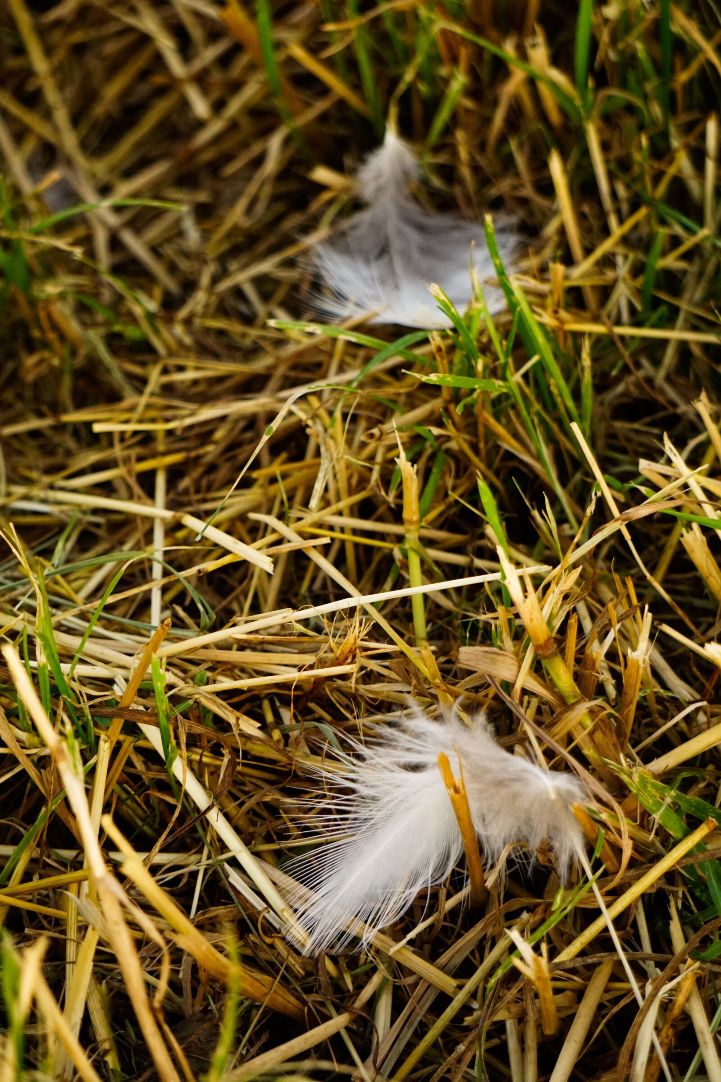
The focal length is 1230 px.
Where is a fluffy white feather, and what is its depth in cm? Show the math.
Position in the image: (422, 823)
Edge pixels: (292, 899), (568, 774)
Apparent size = √((568 − 292)² + (899 − 774)²) = 303 px
Real size ≈ 5.8 cm
Distance = focal length × real size ÷ apparent size = 1230 × 5.8 ÷ 303 = 23.5 cm
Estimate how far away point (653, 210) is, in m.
0.30
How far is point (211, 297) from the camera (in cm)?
33.7
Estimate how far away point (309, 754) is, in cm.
24.8
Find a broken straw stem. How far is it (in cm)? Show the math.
Position in the image: (413, 544)
Edge pixels: (402, 449), (419, 648)
Apparent size = √((419 − 402)² + (648 − 449)²) = 200 px
Real size ≈ 4.2 cm
Distance = focal length × real size ÷ apparent size = 1230 × 4.2 ÷ 200 = 25.8 cm
